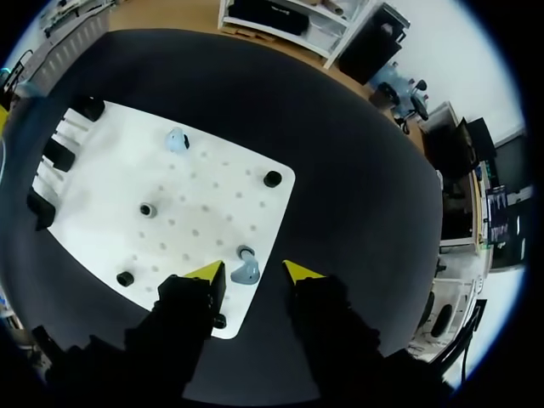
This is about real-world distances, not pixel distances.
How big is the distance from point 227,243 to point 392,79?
2207 millimetres

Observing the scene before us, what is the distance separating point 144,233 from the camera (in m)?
0.119

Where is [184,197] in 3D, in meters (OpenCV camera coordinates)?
(-0.059, -0.001, 0.132)

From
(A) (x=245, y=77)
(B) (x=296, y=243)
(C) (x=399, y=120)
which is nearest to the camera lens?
(B) (x=296, y=243)

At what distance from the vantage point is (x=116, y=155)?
0.122 m

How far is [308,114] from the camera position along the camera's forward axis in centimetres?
18.5

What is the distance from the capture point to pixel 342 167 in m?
0.182

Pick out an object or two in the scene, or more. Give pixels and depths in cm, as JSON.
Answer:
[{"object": "light blue earbud", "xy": [246, 271], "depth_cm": 10.0}]

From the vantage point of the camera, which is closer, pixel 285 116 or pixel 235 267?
pixel 235 267

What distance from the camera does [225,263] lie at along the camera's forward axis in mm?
131

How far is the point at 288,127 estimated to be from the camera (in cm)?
17.4

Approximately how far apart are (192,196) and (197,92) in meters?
0.114

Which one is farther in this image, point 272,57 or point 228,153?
point 272,57

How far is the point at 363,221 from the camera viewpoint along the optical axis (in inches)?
6.94

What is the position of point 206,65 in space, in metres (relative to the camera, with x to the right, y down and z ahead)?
(-0.065, -0.161, 0.168)

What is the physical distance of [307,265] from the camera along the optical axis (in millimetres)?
152

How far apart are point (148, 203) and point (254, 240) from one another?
9.1 centimetres

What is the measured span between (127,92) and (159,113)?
0.221 feet
